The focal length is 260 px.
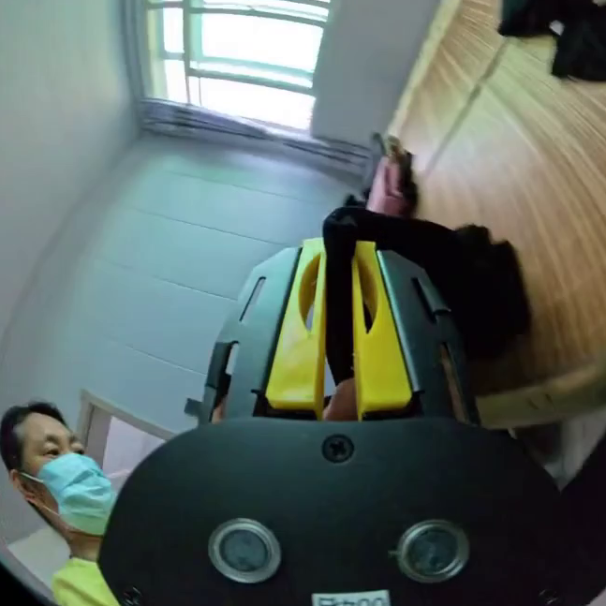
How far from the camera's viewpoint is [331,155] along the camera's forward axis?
8.608 ft

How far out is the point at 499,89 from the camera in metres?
0.434

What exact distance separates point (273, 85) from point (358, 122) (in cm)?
99.2

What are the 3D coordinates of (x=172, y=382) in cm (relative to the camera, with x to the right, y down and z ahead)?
(-103.4, 64.9, 196.6)

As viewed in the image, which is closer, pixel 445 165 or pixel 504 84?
pixel 504 84

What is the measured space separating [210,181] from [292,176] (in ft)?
3.031

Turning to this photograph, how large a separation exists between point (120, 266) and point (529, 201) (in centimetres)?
288.6

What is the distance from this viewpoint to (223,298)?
2.207 metres

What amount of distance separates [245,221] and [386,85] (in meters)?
1.870

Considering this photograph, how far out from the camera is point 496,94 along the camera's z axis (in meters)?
0.451

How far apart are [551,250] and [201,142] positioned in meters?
3.595

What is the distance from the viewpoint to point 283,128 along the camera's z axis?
2614 mm

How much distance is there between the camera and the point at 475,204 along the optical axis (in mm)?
587

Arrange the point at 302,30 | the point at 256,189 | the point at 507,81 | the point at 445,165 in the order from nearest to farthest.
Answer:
the point at 507,81, the point at 445,165, the point at 302,30, the point at 256,189

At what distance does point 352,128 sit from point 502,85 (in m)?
2.241

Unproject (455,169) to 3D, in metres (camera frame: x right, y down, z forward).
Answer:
(0.501, -0.430, 0.697)

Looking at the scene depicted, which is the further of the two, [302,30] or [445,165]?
[302,30]

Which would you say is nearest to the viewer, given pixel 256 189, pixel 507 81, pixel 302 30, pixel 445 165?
pixel 507 81

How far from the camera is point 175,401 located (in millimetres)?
1931

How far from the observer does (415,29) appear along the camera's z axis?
1.199 meters

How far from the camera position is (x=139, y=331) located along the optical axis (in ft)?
6.743

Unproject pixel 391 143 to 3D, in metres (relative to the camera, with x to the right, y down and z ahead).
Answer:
(0.520, -0.963, 1.346)

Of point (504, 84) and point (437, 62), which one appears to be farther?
point (437, 62)
